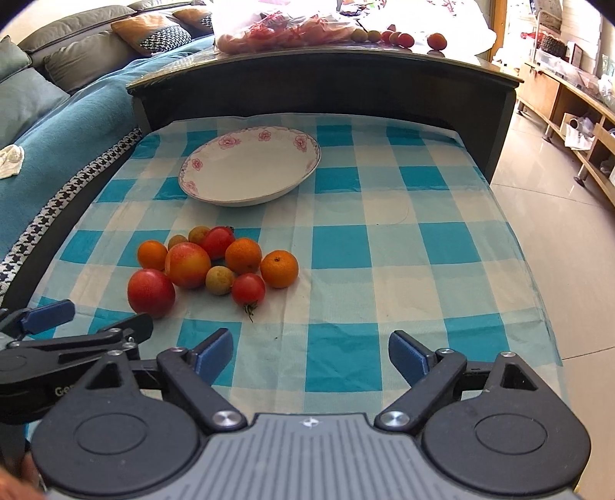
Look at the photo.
How far from the camera would you say the dark raised table at (322, 83) is in cm? A rough figure will do.
=> Roughly 37cm
Can you see whether the surface at (442, 226) or the surface at (236, 175) is farther from the camera?
=> The surface at (236, 175)
Do you think the surface at (396, 358) or the surface at (368, 404) is closer to the camera?
=> The surface at (396, 358)
Estimate the camera's range to the surface at (172, 212). (Unit: cm) A rough figure will do.
=> Roughly 33cm
